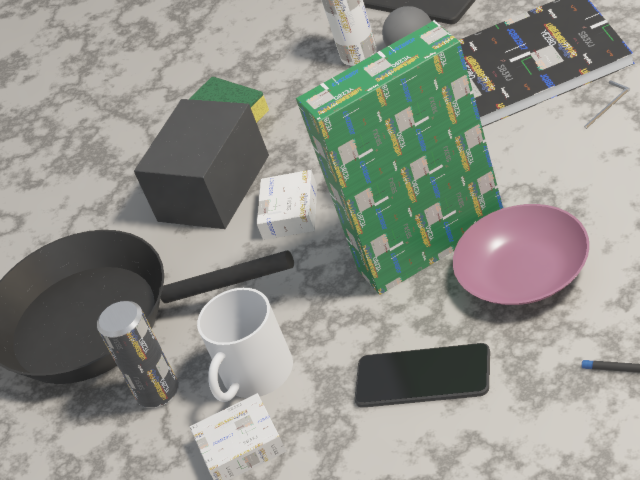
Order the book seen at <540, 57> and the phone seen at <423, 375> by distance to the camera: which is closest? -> The phone is nearer the lens.
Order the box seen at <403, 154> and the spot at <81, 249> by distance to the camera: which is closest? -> The box seen at <403, 154> is nearer the lens.
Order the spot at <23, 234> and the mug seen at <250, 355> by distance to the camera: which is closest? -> The mug seen at <250, 355> is nearer the lens.
